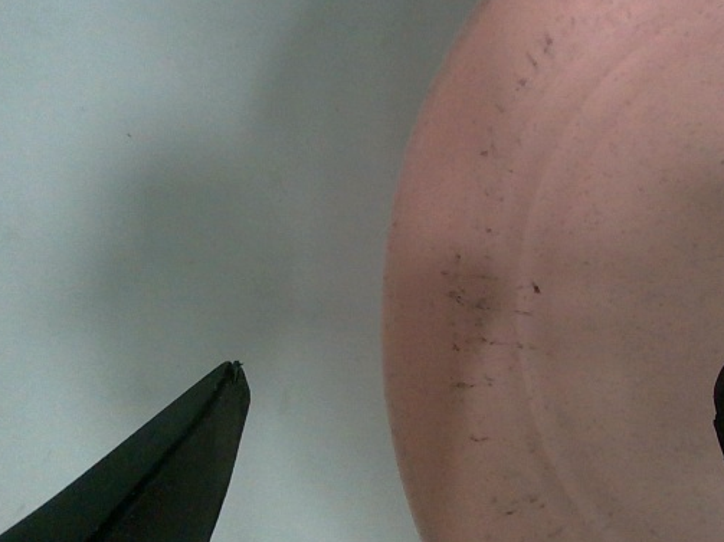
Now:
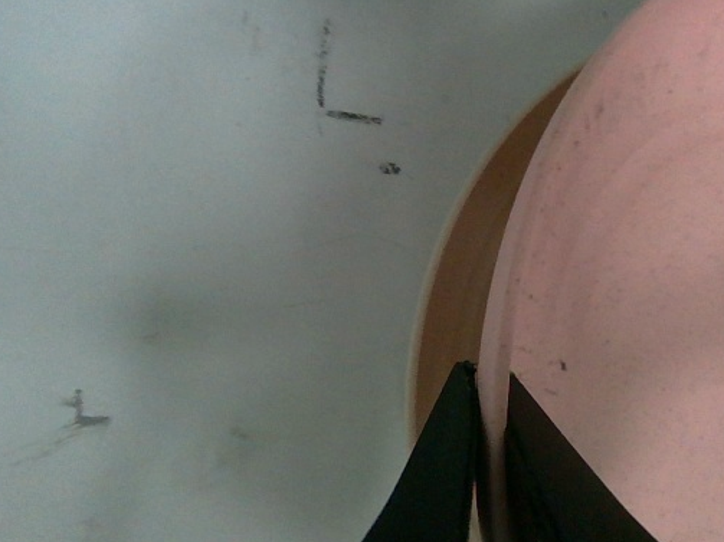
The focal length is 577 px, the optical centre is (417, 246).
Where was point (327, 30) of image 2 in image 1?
out of view
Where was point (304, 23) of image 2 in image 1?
out of view
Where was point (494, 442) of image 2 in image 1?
on the gripper
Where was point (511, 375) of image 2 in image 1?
on the gripper
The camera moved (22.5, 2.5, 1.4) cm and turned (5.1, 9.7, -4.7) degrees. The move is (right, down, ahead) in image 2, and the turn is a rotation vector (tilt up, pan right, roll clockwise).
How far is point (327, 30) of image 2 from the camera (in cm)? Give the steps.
Same point in image 1: out of view, so can't triangulate
Depth by eye ≈ 18.0 cm
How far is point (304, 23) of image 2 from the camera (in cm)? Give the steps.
Same point in image 1: out of view, so can't triangulate
Depth by eye ≈ 17.9 cm
